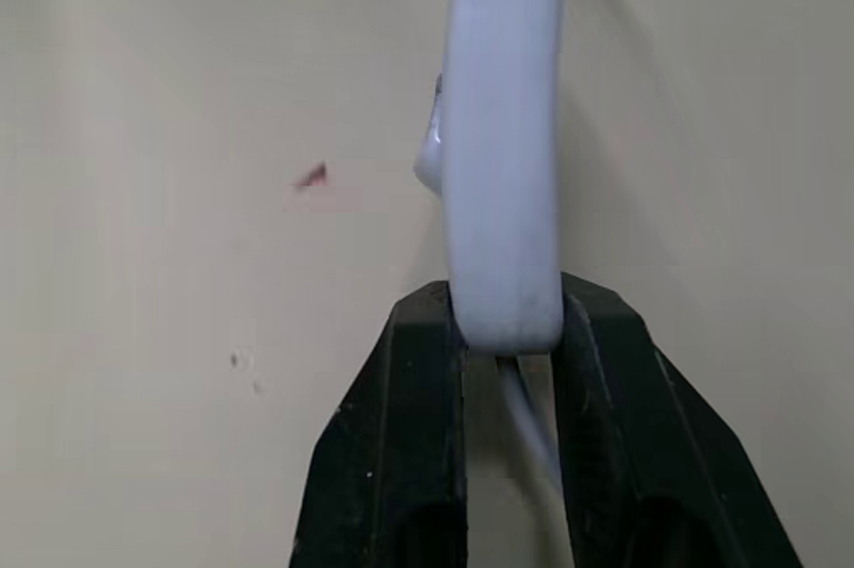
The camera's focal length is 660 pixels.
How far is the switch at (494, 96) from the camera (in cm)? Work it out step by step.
Actual span ≈ 1.5 cm
Edges: (435, 96), (555, 98)
Apparent span = sqrt((555 - 435)^2 + (98 - 96)^2) = 120 px
Distance from the camera = focal length * actual span / apparent span = 660 * 1.5 / 120 = 8.2 cm
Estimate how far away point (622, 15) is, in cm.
14.2
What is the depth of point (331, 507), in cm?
6.1
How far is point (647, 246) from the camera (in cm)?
11.8
